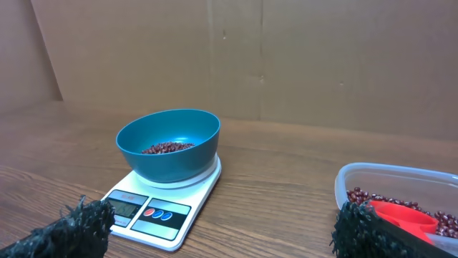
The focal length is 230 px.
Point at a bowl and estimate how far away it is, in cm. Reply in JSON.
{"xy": [177, 125], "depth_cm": 46.1}
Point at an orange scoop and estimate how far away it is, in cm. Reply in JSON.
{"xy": [406, 213], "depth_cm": 25.1}
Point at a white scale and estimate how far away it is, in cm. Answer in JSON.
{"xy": [158, 207], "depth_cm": 33.3}
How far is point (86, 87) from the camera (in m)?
0.846
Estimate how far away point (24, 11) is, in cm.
79.5
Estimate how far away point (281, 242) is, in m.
0.294
